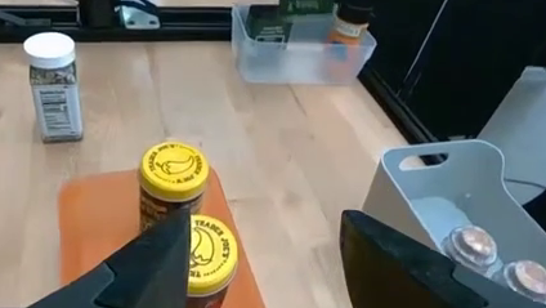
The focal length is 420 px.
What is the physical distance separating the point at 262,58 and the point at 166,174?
1.015ft

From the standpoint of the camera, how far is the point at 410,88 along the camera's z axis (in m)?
1.72

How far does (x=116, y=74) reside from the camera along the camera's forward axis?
52.9 cm

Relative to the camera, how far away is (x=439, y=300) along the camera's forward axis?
0.217 feet

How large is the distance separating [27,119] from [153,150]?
23.7 cm

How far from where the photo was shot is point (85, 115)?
1.510 feet

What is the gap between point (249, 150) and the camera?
477 mm

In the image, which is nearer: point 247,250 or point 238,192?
point 247,250

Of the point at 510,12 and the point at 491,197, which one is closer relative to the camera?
the point at 491,197

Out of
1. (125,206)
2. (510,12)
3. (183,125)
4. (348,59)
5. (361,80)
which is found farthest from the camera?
(510,12)

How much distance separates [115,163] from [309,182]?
0.21m

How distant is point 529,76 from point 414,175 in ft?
9.16

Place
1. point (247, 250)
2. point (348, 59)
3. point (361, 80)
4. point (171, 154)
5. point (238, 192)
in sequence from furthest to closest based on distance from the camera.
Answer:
point (361, 80), point (348, 59), point (238, 192), point (247, 250), point (171, 154)

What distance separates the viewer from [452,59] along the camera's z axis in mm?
1673

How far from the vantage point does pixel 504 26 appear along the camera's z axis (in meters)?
1.62

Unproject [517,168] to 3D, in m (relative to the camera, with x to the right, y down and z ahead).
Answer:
(1.108, 0.065, 2.036)

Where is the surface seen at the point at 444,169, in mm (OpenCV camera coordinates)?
(174, 16, 448)

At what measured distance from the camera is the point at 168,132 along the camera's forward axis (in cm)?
46.9

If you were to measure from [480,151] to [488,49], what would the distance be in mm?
1442

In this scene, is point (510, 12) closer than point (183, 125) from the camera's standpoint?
No

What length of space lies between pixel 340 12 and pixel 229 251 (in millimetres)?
411

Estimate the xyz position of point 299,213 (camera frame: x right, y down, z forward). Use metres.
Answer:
(0.025, 0.060, 0.427)

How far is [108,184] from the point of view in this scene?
0.32 meters
